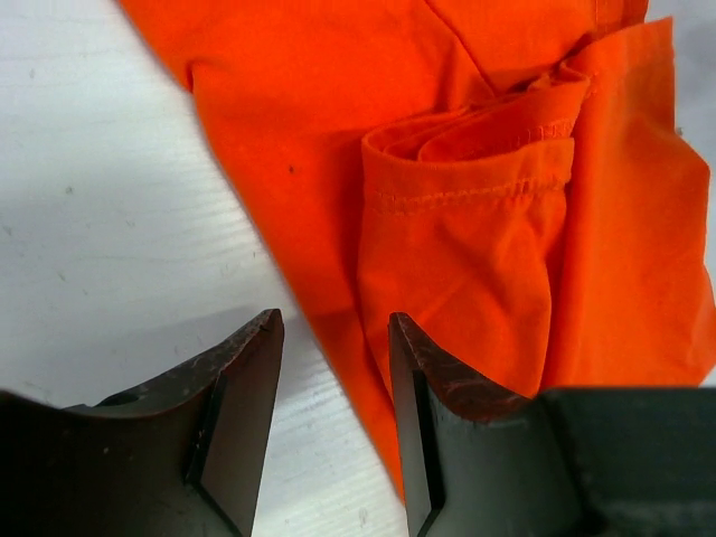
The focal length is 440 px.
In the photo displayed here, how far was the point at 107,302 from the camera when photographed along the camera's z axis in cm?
14.0

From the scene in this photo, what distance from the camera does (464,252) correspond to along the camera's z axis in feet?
0.490

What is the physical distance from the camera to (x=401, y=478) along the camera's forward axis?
185 mm

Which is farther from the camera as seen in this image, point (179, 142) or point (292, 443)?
point (292, 443)

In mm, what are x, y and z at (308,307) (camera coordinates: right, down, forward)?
(-15, 13, 162)

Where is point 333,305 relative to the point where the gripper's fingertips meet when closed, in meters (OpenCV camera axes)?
(-0.001, -0.004, 0.016)

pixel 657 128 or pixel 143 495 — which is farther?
pixel 657 128

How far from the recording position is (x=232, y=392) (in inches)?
3.71

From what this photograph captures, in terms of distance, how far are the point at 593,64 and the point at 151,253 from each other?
17.4cm

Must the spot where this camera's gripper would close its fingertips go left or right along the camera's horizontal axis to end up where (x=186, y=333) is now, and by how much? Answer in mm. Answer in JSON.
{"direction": "left", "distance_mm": 51}

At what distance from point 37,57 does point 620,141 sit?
0.709ft

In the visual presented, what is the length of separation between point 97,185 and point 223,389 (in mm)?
88

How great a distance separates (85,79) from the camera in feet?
0.434

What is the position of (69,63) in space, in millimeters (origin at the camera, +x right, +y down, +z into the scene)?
(-84, -63, 130)

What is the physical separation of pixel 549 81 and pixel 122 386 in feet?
0.606

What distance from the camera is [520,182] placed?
0.140m

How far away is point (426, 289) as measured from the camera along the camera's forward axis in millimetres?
158

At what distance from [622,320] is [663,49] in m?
0.122

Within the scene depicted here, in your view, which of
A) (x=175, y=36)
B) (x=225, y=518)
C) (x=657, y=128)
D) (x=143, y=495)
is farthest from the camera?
(x=657, y=128)

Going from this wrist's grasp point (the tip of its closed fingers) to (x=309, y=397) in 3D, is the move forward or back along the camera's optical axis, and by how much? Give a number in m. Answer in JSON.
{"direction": "forward", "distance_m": 0.020}

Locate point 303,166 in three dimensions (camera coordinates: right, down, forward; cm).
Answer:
(-1.6, -3.7, 15.2)

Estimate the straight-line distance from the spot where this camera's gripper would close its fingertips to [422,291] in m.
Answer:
0.034

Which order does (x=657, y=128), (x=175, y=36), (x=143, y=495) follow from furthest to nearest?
(x=657, y=128) → (x=175, y=36) → (x=143, y=495)

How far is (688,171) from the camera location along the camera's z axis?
0.686 ft

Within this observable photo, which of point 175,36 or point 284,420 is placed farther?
point 284,420

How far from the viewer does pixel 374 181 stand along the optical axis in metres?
0.138

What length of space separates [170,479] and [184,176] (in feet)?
0.349
